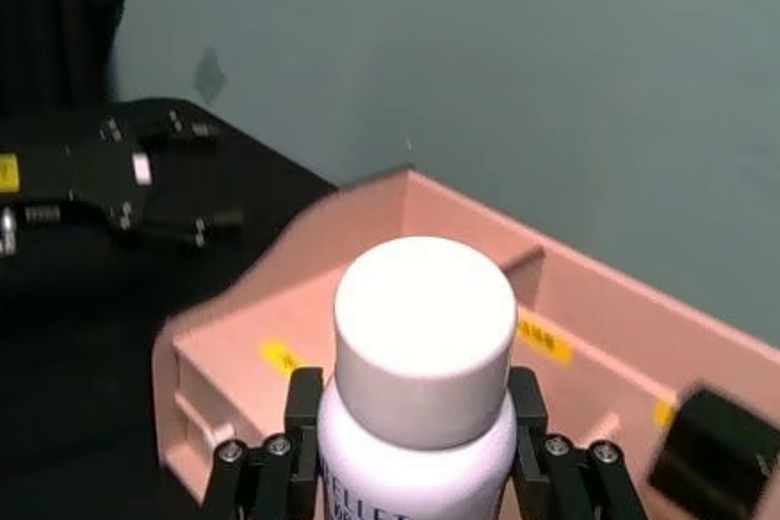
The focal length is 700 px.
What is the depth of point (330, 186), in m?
0.737
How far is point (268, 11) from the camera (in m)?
0.761
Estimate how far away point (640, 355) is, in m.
0.363
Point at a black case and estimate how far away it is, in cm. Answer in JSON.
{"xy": [713, 456], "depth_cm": 25.2}
